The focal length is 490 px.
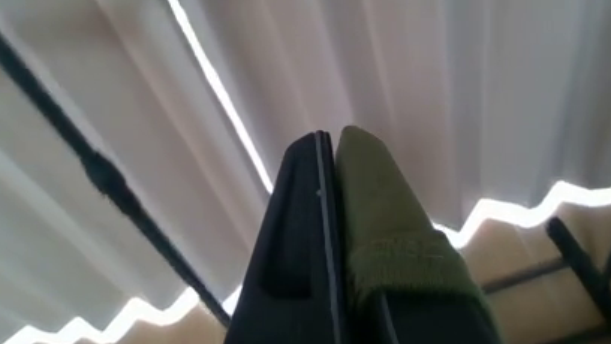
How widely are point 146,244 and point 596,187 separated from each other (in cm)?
108.5

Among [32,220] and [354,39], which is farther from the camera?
[32,220]

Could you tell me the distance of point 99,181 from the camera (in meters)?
0.516

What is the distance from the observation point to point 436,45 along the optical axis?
2.624 feet

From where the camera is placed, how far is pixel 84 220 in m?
1.015

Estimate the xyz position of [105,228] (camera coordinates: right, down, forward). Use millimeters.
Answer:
(-438, 122, 1054)

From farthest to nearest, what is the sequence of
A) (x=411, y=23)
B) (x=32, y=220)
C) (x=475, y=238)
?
(x=475, y=238) > (x=32, y=220) > (x=411, y=23)

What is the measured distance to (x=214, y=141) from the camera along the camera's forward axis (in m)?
0.889

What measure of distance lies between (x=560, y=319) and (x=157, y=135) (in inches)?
37.18

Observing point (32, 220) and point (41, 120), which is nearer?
point (41, 120)

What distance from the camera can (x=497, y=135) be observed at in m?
1.016

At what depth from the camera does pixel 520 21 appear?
80.9 centimetres

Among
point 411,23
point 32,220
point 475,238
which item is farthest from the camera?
point 475,238

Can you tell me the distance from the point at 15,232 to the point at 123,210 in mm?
650

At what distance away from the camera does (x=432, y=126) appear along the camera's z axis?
3.109ft

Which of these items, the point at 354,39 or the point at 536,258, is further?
the point at 536,258

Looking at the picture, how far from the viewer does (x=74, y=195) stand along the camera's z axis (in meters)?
0.958

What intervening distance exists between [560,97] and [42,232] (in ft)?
3.667

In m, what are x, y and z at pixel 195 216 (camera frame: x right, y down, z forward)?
(-0.245, 0.097, 1.074)

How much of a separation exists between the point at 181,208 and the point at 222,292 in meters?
0.340

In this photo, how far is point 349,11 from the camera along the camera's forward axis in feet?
2.473

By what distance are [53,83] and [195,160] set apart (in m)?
0.321

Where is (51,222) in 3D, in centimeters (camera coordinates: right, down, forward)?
(-55.5, 10.9, 104.8)
